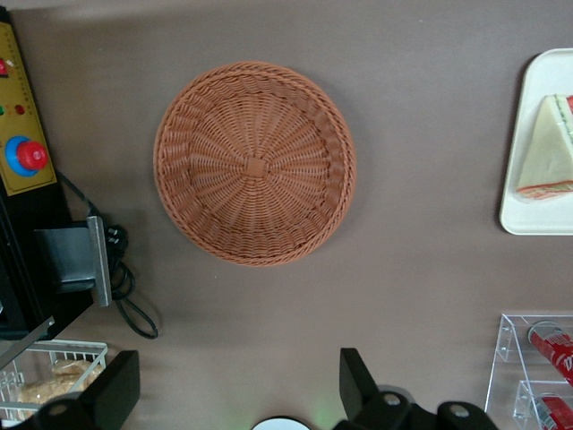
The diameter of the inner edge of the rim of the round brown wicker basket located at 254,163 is 27.3 cm.
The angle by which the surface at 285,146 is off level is 1°.
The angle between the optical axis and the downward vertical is 18°.
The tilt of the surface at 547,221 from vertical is 89°.
